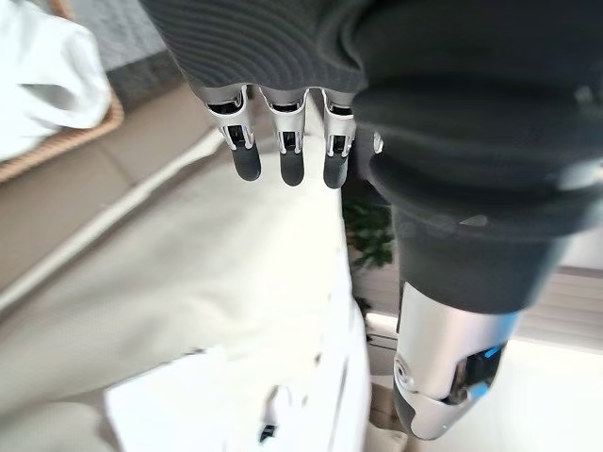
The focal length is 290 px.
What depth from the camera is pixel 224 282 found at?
38.6 centimetres

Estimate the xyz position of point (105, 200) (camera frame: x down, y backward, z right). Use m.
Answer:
(-0.056, -0.405, -0.281)

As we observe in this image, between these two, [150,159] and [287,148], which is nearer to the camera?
[287,148]

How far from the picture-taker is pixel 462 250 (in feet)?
0.190

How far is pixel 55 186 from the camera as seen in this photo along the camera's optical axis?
0.358m

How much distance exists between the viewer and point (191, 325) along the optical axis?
0.337 meters

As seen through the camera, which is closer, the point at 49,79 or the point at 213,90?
the point at 213,90

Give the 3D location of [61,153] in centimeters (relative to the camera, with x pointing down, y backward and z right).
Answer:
(-11.0, -37.1, -31.4)

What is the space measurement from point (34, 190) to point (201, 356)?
27.6 centimetres

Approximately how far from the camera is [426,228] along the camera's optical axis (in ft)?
0.198

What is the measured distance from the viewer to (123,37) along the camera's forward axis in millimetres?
650

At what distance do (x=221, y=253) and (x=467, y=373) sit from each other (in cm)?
36.5

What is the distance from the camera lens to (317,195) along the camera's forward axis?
654mm

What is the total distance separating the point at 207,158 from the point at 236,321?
31.6cm

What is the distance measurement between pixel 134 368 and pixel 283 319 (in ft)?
0.804

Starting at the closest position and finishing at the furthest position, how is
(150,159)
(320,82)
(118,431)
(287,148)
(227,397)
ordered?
1. (320,82)
2. (287,148)
3. (118,431)
4. (227,397)
5. (150,159)

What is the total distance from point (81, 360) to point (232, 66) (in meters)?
0.322

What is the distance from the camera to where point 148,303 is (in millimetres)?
326

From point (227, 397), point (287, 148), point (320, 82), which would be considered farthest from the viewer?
point (227, 397)

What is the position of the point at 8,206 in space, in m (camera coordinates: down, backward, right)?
(-0.037, -0.319, -0.332)

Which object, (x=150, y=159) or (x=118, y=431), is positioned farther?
(x=150, y=159)

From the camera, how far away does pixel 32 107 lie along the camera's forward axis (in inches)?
12.31

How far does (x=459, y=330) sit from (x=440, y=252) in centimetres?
2.2
